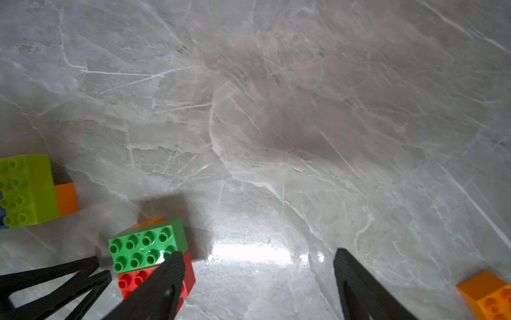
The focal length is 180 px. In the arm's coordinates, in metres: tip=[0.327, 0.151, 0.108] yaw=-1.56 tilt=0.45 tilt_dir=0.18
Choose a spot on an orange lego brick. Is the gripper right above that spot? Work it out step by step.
Orange lego brick: at (64, 190)
Spot straight below the gripper: (262, 207)
Error right in the picture ≈ -0.221 m
Error up in the picture ≈ 0.013 m
Picture right, in the arm's axes = (cos(yaw), sin(yaw)) = (cos(-1.56), sin(-1.56)) = (0.011, -1.000)
Picture up, in the arm's axes = (-sin(yaw), cos(yaw)) = (1.000, 0.011)
Move = error right × picture right + error up × picture up = -0.221 × (0.011, -1.000) + 0.013 × (1.000, 0.011) = (0.011, 0.221) m
New position = tip + move = (0.327, 0.151) + (0.011, 0.221) = (0.338, 0.372) m
Distance to move = √(0.011² + 0.221²) = 0.221 m
Lined up (within 0.02 m)? 0.221 ≥ 0.02, so no
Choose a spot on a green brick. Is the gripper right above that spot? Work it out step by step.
Green brick: at (141, 247)
Spot straight below the gripper: (262, 207)
Error right in the picture ≈ -0.111 m
Error up in the picture ≈ -0.028 m
Picture right, in the arm's axes = (cos(yaw), sin(yaw)) = (cos(-1.56), sin(-1.56)) = (0.011, -1.000)
Picture up, in the arm's axes = (-sin(yaw), cos(yaw)) = (1.000, 0.011)
Move = error right × picture right + error up × picture up = -0.111 × (0.011, -1.000) + (-0.028) × (1.000, 0.011) = (-0.029, 0.111) m
New position = tip + move = (0.327, 0.151) + (-0.029, 0.111) = (0.298, 0.262) m
Distance to move = √((-0.029)² + 0.111²) = 0.115 m
Lined up (within 0.02 m)? 0.115 ≥ 0.02, so no
